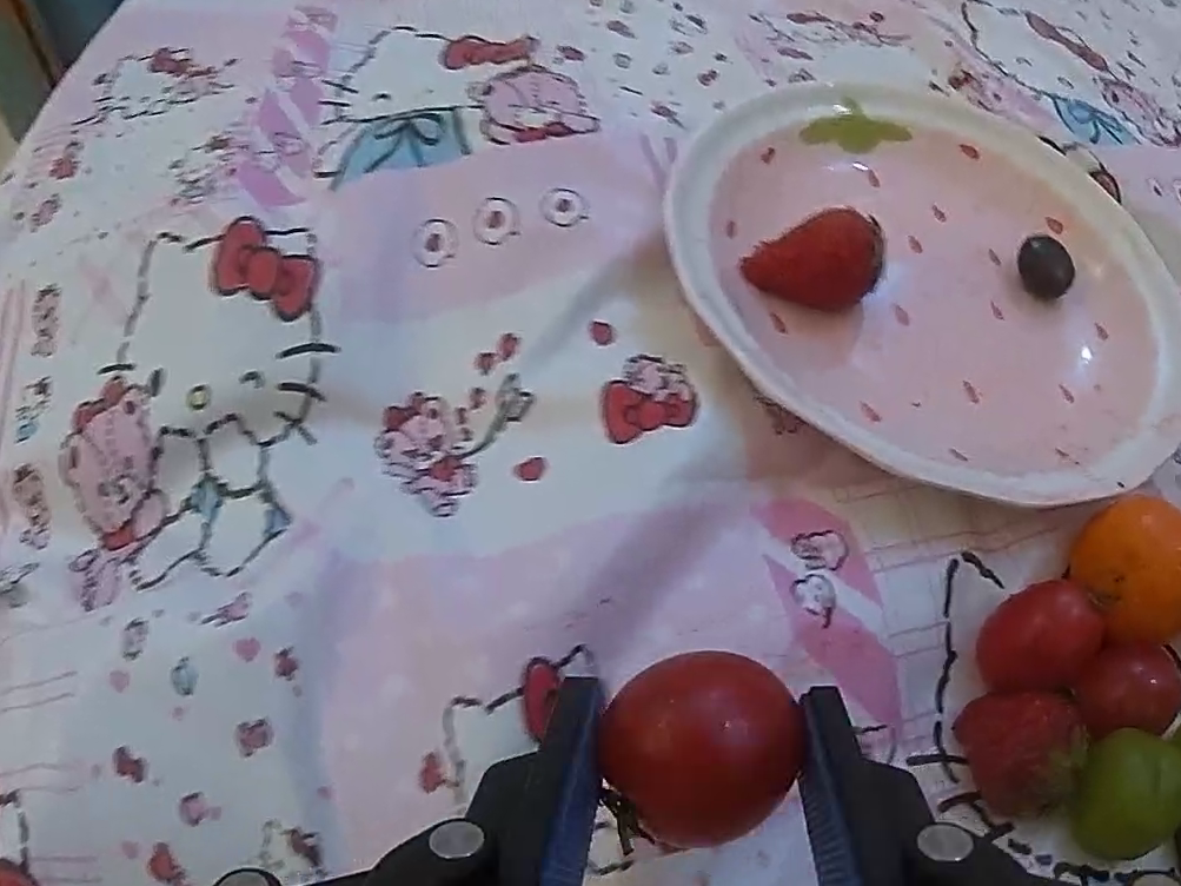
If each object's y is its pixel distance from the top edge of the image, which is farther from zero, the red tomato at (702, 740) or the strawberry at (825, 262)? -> the red tomato
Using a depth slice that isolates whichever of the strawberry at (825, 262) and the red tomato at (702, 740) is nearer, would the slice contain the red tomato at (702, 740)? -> yes
